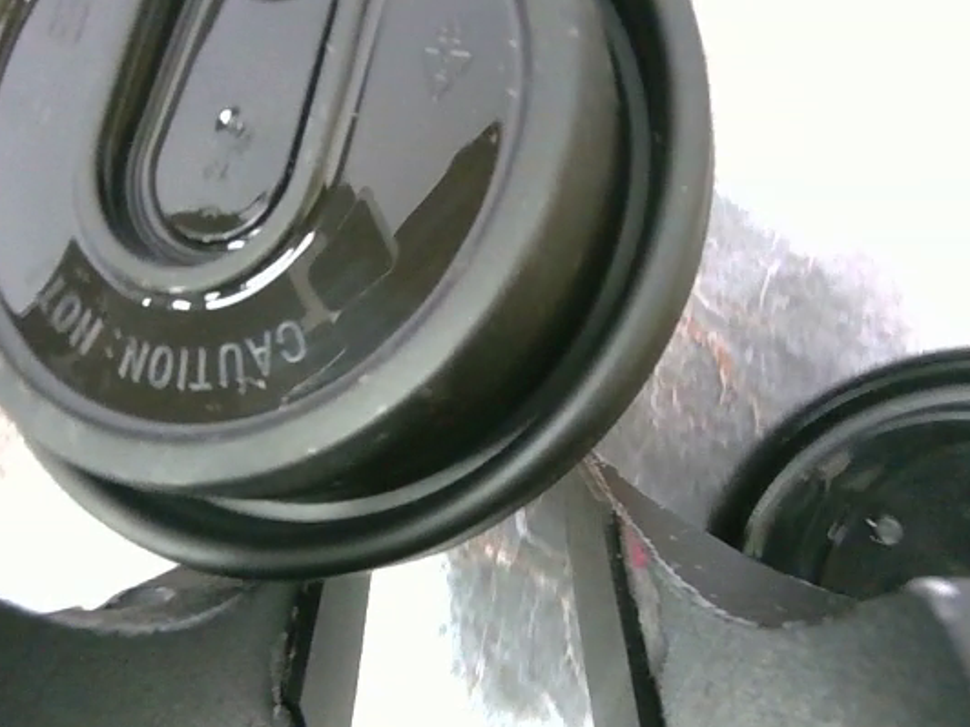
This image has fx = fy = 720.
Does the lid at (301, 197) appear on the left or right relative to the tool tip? I'm going with left.
